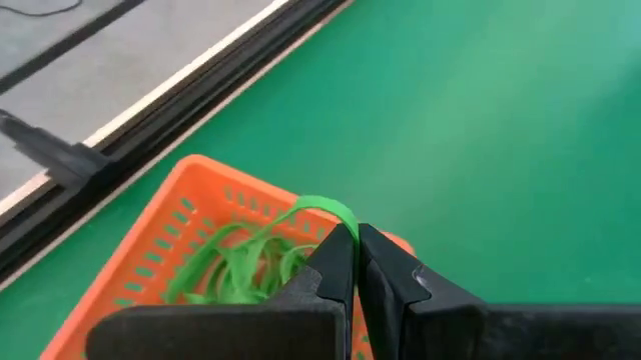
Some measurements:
Is the spot at pixel [99, 96] more in the foreground than the orange basket seen at [190, 175]? (Y/N)
Not visible? Then just say missing. Answer: N
